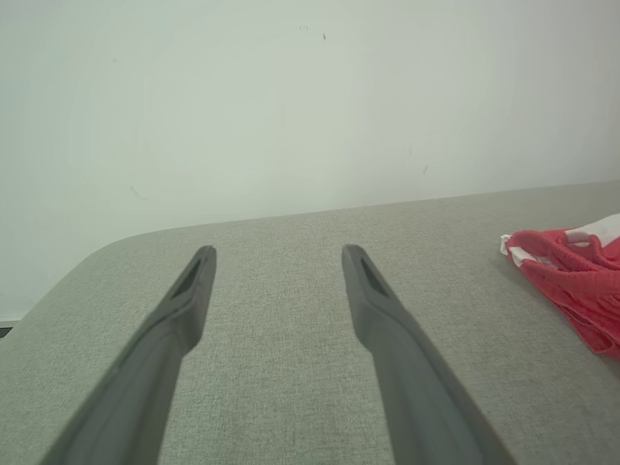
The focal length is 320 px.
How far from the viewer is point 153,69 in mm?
538

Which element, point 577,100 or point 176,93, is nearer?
point 176,93

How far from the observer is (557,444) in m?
0.18

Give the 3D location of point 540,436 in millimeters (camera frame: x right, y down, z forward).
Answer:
(136, 120, 188)

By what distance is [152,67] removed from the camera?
21.13 inches

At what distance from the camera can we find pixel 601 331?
22.7cm

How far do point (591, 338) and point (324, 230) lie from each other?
0.886 ft

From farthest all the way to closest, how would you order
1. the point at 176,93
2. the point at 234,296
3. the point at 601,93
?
1. the point at 601,93
2. the point at 176,93
3. the point at 234,296

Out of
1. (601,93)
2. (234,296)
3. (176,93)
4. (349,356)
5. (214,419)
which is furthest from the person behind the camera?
(601,93)

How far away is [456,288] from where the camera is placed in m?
0.29

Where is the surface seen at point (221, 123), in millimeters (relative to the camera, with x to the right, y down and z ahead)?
(-166, -206, 585)

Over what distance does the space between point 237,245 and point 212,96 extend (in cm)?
31.9

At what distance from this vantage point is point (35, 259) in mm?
671

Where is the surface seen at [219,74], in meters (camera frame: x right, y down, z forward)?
(-0.161, -0.281, 0.552)

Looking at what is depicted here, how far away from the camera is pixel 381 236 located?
0.39 metres

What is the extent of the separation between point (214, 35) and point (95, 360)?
20.75 inches

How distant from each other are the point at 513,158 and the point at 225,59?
0.58 meters

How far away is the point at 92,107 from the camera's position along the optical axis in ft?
1.81

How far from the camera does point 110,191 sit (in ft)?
2.03

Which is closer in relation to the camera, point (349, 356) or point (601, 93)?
point (349, 356)

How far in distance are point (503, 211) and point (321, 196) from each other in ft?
1.07

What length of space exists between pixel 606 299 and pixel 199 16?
63.1cm

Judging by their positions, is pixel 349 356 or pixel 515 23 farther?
pixel 515 23
